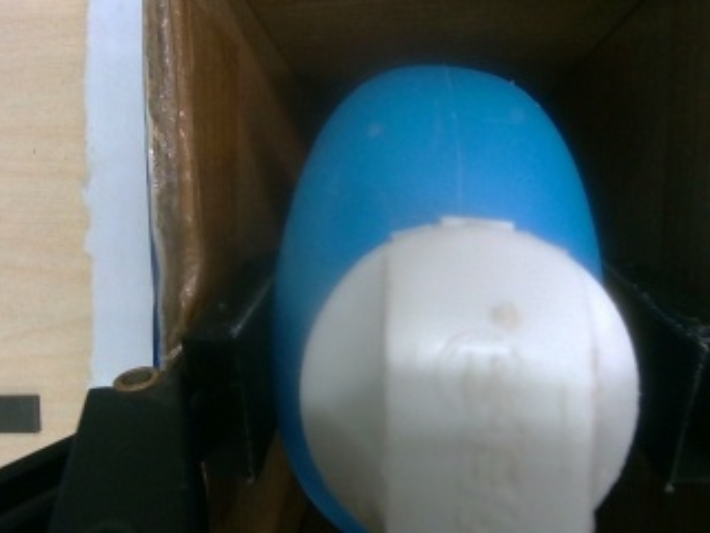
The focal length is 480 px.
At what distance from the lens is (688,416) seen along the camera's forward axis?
63 millimetres

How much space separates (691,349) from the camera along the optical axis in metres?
0.062

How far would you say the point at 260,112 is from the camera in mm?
116

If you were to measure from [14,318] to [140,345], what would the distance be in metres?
0.079

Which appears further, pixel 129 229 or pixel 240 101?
pixel 129 229

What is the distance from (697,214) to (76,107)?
0.290 meters

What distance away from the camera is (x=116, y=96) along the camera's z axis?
0.837ft

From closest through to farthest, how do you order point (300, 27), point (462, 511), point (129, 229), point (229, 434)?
point (462, 511)
point (229, 434)
point (300, 27)
point (129, 229)

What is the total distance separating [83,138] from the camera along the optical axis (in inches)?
10.53

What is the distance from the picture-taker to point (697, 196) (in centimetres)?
8.6

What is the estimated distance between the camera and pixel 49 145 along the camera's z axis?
27.1 cm

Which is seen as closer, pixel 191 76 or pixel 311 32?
pixel 191 76

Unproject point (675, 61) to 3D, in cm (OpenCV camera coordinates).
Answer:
(6.5, -4.2, 9.2)

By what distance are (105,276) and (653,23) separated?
260mm

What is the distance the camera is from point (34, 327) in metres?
0.276

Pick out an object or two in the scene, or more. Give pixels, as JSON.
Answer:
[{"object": "white cap", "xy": [444, 223]}]

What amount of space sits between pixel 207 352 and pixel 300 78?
98 millimetres

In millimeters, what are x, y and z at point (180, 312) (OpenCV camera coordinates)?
(-25, 7, 72)
